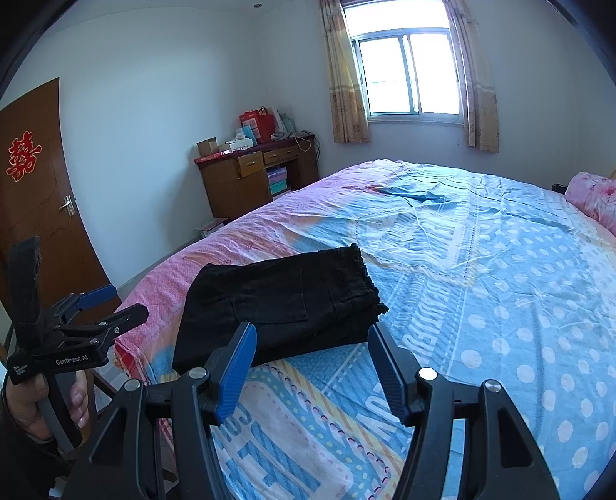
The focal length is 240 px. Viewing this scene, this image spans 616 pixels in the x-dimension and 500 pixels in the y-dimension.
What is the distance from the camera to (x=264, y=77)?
7.072 feet

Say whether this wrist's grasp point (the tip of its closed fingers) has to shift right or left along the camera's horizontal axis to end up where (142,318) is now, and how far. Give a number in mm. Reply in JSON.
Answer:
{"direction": "left", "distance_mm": 164}

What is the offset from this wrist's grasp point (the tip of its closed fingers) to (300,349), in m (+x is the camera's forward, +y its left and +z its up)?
(0.161, 0.014, -0.071)

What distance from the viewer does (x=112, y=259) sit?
1.472 meters

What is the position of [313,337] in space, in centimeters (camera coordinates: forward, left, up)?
(29.7, -0.3, -9.4)

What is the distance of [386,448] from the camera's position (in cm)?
17.7

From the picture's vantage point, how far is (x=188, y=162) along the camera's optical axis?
72.31 inches

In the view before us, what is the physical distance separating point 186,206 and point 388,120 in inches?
81.07

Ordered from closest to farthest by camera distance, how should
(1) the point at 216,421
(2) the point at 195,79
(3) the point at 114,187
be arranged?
(1) the point at 216,421
(3) the point at 114,187
(2) the point at 195,79

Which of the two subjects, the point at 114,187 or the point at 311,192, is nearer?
the point at 311,192

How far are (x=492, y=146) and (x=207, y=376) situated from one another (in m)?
2.216

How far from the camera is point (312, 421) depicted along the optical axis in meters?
0.219

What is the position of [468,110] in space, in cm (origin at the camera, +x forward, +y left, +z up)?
(127.2, -125.8, 122.8)

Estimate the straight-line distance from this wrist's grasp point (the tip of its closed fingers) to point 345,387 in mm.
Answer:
164

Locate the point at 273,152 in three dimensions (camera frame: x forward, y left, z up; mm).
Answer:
(1960, 343, 1021)

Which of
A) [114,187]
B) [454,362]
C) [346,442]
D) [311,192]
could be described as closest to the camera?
[346,442]

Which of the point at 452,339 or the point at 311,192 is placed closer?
the point at 452,339

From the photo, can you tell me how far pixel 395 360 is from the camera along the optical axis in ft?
0.262

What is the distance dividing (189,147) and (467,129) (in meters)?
2.439

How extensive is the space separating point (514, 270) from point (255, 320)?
0.487 metres

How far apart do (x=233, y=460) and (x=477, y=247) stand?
578mm

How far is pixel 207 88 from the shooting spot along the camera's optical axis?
5.606 feet

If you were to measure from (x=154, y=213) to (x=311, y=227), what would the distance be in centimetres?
181.5

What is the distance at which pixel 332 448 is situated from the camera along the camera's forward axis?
0.188 m

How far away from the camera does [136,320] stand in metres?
0.176

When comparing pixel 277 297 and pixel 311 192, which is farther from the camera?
pixel 311 192

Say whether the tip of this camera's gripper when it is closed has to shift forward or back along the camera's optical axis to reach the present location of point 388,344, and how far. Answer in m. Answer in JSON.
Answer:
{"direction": "back", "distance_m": 0.040}
